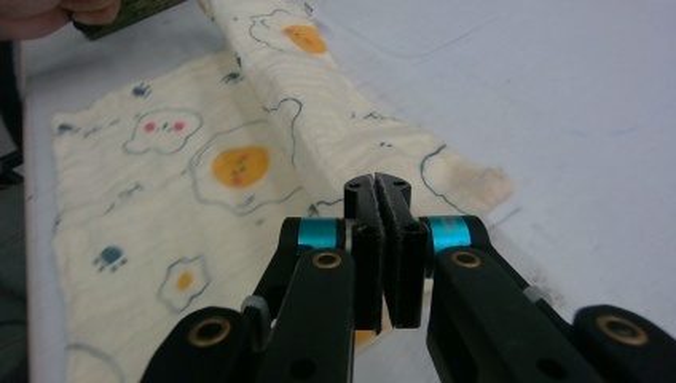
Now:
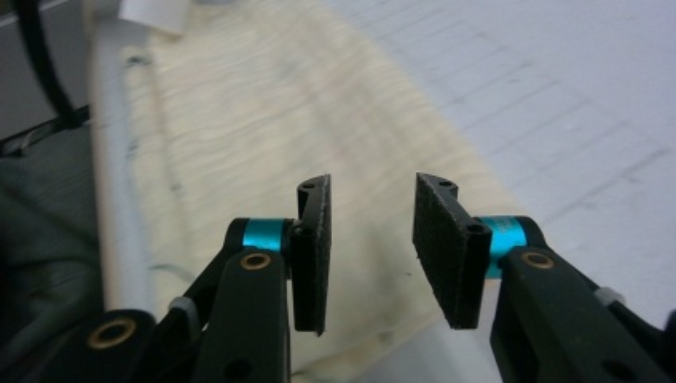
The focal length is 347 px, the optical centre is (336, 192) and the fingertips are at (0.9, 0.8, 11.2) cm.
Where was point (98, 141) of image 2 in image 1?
[27, 213]
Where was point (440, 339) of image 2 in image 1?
out of view
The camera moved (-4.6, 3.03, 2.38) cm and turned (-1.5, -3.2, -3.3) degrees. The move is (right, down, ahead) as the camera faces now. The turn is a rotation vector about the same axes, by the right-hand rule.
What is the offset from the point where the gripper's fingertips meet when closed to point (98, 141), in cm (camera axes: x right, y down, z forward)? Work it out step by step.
In image 1: (27, 213)
Lens distortion: small
Without the rotation = (27, 213) rotated by (1.5, 3.2, 3.3) degrees = (60, 187)
Shift in y = 187 − 141 = 46 px
Pixels from centre = 187 − 192 = -5 px
Depth = (focal length × move down − pixels from centre × move ahead) ÷ shift = (347 × 3.03 − (-5) × 2.38) ÷ 46 = (1051.41 − (-11.9)) ÷ 46 = 1063.31 ÷ 46 = 23.1 cm
Right of the camera ≈ -16.1 cm
Down from the camera ≈ -3.4 cm
From the fingertips = (right, down, depth) − fingertips = (-16.1, -3.4, 23.1) − (0.9, 0.8, 11.2) = (-17.0, -4.2, 11.9) cm
Between the fingers? no
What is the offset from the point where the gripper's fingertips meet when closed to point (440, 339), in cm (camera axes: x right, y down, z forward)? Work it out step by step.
In image 1: out of view, so can't triangulate
Estimated depth ≈ 12.3 cm
Right of the camera = (x − centre x) × depth ÷ focal length = (440 − 336) × 12.3 ÷ 347 = 3.7 cm
Down from the camera = (y − centre y) × depth ÷ focal length = (339 − 192) × 12.3 ÷ 347 = 5.2 cm
From the fingertips = (right, down, depth) − fingertips = (3.7, 5.2, 12.3) − (0.9, 0.8, 11.2) = (2.8, 4.4, 1.1) cm
Between the fingers? no
